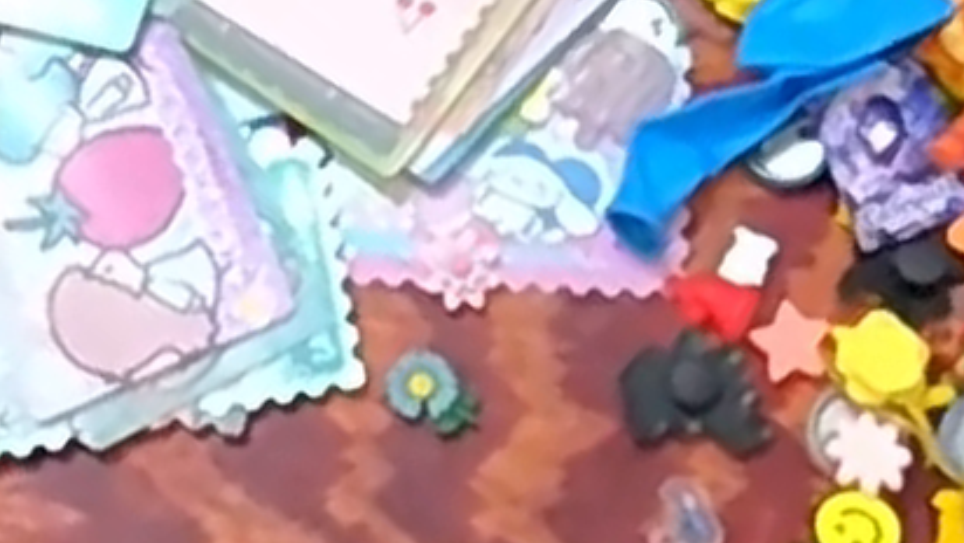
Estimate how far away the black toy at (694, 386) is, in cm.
39.2
